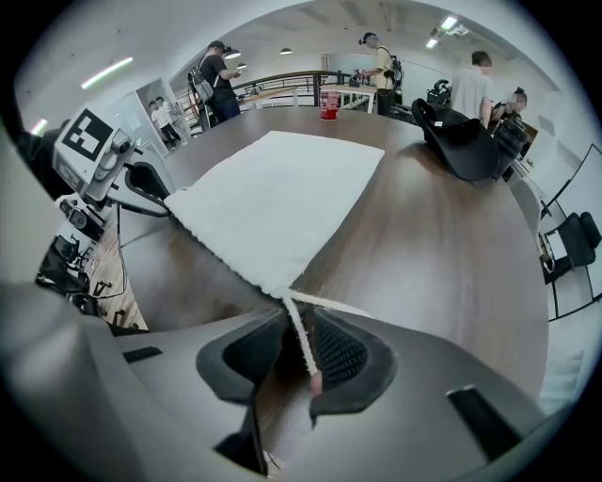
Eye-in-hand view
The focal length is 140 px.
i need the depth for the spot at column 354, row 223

Maybe 0.146 m.

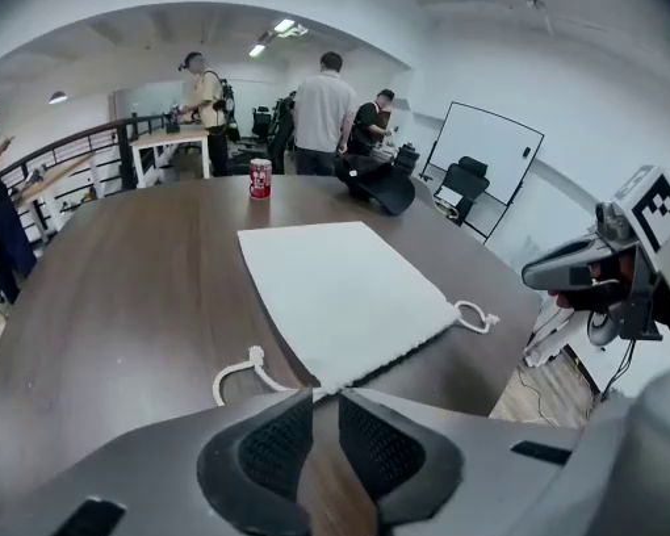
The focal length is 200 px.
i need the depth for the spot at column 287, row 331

Maybe 0.199 m.

